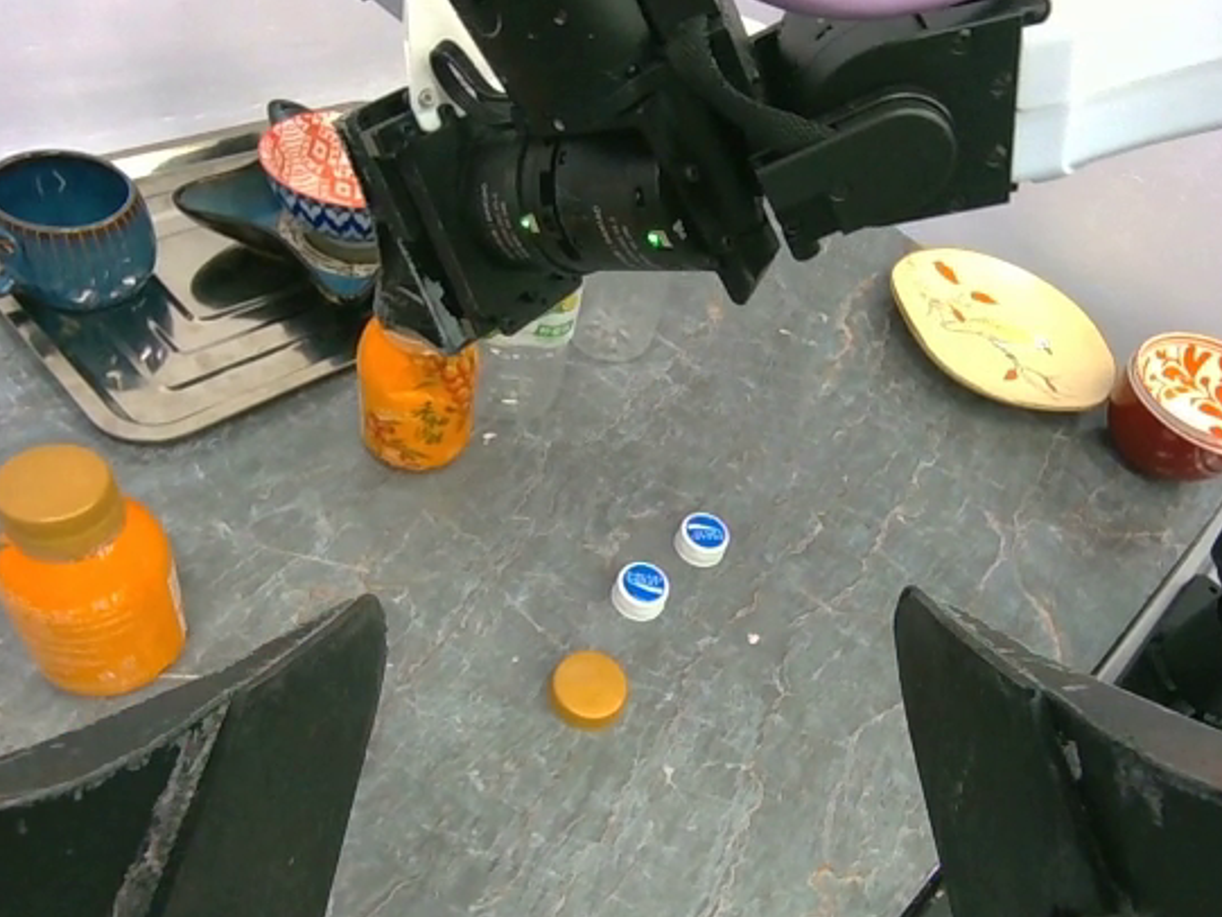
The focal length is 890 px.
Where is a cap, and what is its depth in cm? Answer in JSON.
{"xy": [57, 500], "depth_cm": 32.2}
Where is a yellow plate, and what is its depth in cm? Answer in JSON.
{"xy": [1006, 333], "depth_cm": 75.7}
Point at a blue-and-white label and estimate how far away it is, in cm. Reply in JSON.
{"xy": [644, 581], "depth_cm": 49.2}
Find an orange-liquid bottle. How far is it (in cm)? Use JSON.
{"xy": [82, 568], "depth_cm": 33.7}
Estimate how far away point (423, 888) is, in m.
0.38
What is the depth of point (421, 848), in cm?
39.0
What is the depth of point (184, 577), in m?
0.44
